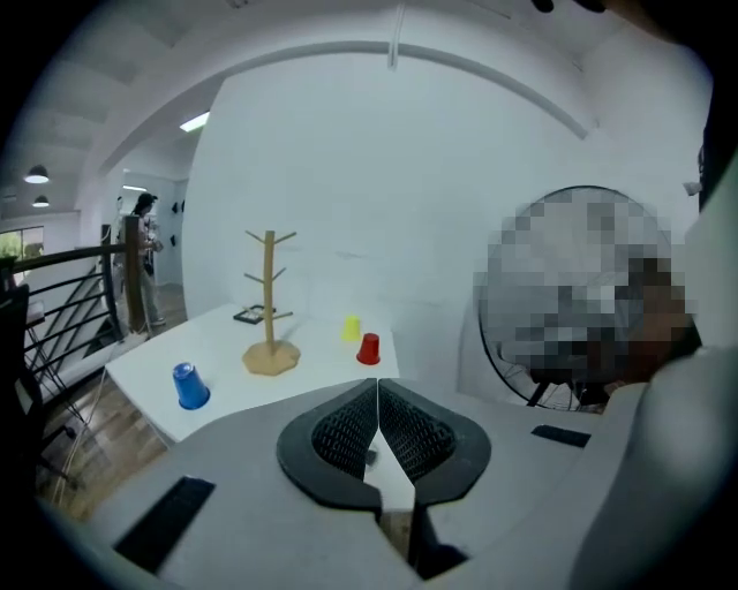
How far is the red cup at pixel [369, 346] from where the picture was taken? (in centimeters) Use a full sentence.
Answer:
The z-distance from the camera to the red cup at pixel [369, 346] is 48.7 centimeters.
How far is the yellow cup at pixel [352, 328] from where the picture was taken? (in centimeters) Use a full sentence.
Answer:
The z-distance from the camera to the yellow cup at pixel [352, 328] is 60.8 centimeters.
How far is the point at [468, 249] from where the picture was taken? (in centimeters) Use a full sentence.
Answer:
The z-distance from the camera to the point at [468, 249] is 64.5 centimeters.
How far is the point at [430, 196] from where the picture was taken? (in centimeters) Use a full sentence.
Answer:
The z-distance from the camera to the point at [430, 196] is 60.4 centimeters.
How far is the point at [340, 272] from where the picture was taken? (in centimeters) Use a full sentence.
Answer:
The z-distance from the camera to the point at [340, 272] is 68.7 centimeters.
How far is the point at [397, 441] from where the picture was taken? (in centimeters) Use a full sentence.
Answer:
The z-distance from the camera to the point at [397, 441] is 8.2 centimeters.
